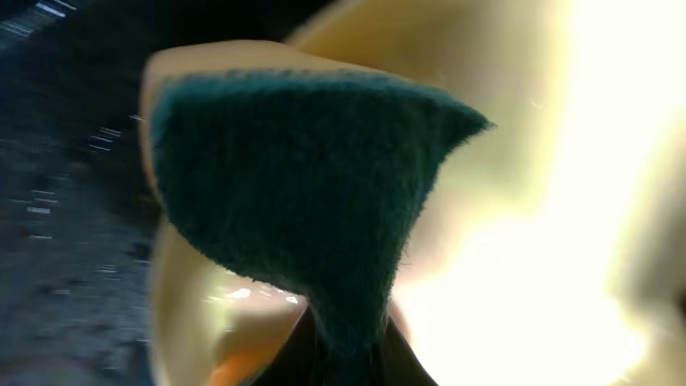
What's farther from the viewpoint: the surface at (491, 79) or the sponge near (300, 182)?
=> surface at (491, 79)
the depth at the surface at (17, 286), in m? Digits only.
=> 0.089
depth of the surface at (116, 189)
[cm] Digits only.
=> 8.5
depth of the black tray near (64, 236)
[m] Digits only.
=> 0.086
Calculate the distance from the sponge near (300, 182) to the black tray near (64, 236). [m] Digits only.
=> 0.066
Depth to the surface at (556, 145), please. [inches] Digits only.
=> 3.8
